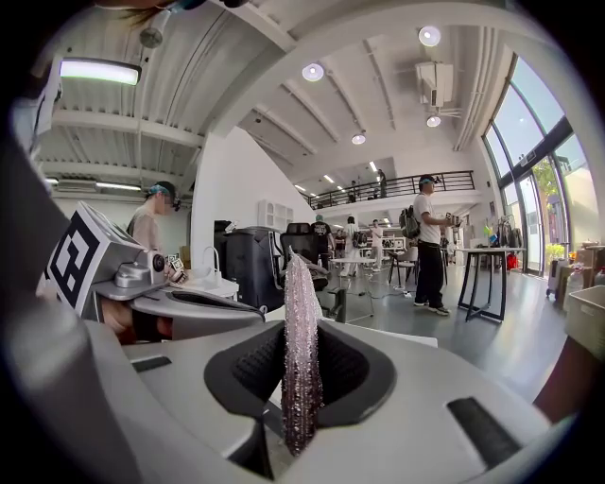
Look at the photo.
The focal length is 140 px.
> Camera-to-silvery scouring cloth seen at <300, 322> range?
Approximately 0.08 m.
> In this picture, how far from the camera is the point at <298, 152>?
Approximately 6.31 m.
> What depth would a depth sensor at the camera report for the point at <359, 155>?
Approximately 5.63 m.
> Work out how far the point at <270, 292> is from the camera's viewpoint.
Approximately 1.67 m.
